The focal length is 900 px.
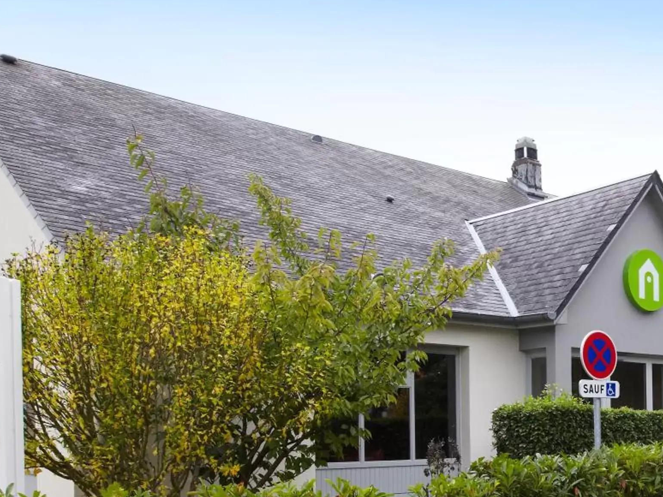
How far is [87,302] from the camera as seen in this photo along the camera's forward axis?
746 cm

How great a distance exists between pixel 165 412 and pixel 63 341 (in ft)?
3.16

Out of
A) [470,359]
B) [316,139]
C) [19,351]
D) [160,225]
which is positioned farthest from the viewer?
[316,139]

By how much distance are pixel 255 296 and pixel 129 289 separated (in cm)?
106

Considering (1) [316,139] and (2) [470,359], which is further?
(1) [316,139]

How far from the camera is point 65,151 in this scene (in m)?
14.6

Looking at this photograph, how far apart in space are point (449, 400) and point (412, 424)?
2.58ft

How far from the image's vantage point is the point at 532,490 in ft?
25.4

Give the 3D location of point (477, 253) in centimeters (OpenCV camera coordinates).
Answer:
(294, 10, 1794)

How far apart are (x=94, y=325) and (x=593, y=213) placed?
11788 mm

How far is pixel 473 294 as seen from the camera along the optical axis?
15253 mm

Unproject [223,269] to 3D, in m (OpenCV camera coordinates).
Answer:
(-0.87, 0.18, 7.56)

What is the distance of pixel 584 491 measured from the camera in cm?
804

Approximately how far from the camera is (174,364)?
7438mm

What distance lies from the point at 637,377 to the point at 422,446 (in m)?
4.83

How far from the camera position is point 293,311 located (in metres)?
7.97

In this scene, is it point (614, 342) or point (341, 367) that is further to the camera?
point (614, 342)

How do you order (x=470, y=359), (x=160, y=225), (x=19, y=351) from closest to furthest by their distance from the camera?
(x=19, y=351) < (x=160, y=225) < (x=470, y=359)

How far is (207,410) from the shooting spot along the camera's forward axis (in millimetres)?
7405

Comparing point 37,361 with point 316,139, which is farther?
point 316,139

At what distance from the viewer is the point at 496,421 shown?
489 inches

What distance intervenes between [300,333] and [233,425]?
0.98m

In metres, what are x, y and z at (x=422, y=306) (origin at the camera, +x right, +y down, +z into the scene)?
(0.91, 0.58, 8.91)
